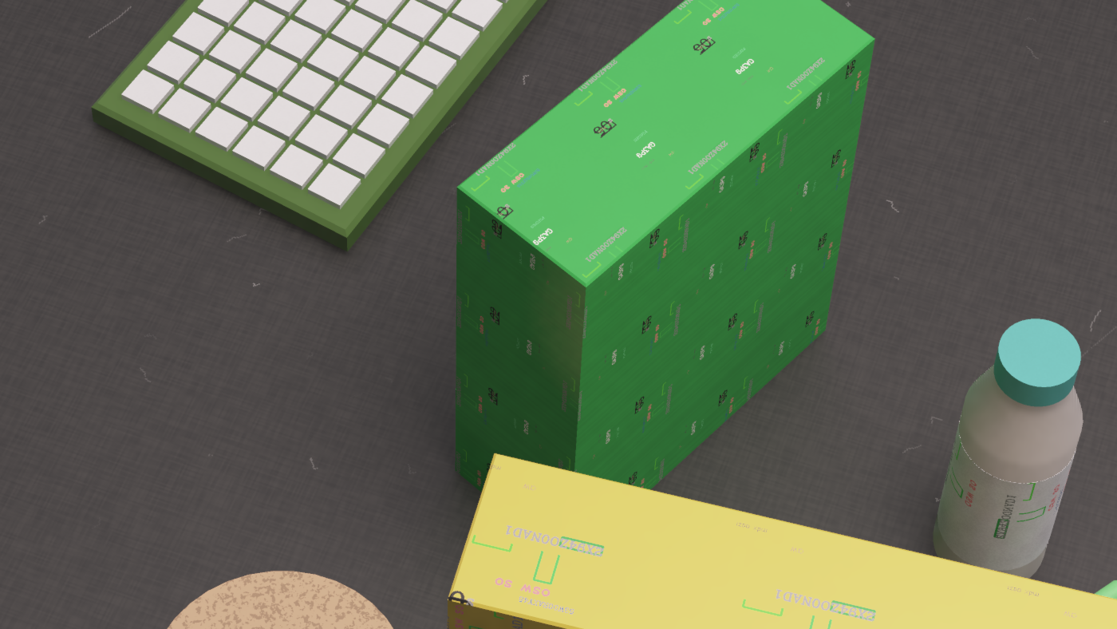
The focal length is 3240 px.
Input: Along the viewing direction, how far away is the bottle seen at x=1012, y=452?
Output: ~1.20 m
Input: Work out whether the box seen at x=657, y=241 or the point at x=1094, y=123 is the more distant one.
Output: The point at x=1094, y=123
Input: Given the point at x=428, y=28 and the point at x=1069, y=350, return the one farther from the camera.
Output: The point at x=428, y=28
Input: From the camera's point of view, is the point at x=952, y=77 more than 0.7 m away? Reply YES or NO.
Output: YES
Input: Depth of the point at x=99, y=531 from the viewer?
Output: ~1.28 m
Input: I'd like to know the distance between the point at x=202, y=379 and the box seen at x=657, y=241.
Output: ~0.26 m
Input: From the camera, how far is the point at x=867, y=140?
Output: ~1.40 m
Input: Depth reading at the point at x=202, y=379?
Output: ~1.32 m
